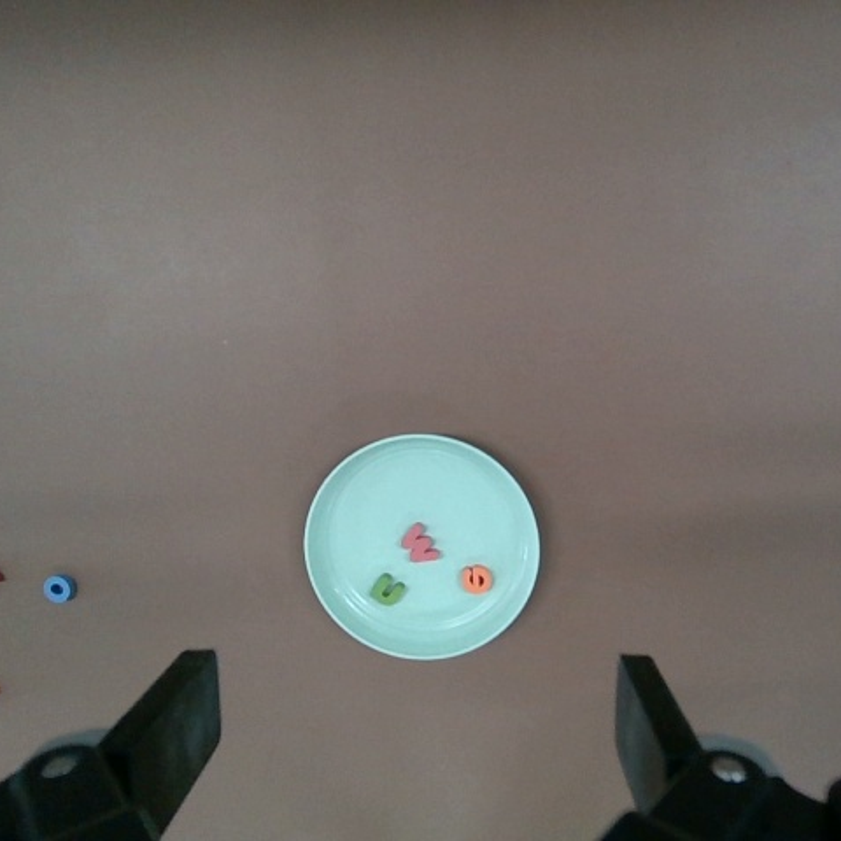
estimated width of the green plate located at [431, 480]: 20 cm
